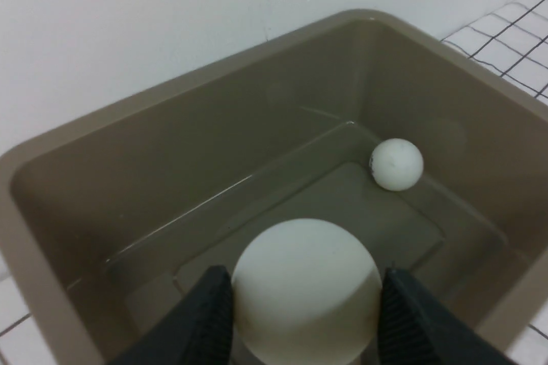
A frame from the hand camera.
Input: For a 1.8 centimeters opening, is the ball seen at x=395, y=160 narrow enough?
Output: Nope.
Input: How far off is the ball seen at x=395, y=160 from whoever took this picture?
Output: About 14 inches.
